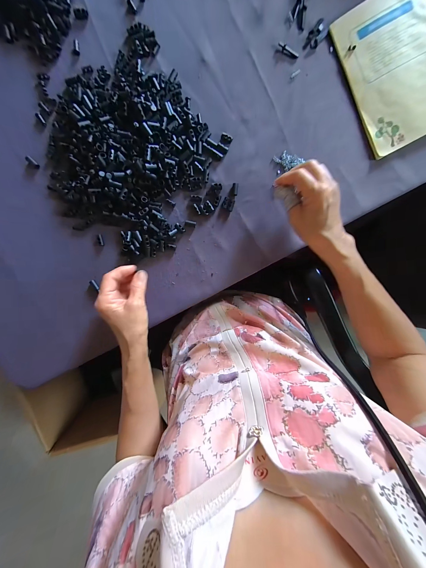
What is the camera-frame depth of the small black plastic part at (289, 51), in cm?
31.0
